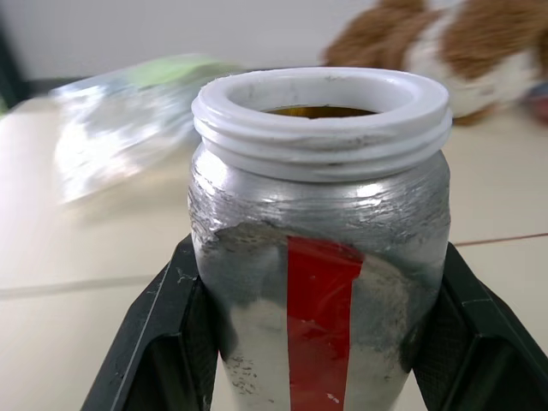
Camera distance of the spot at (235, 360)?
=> 0.070 m.
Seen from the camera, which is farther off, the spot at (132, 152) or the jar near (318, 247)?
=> The spot at (132, 152).
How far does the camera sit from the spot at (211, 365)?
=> 0.070 m.
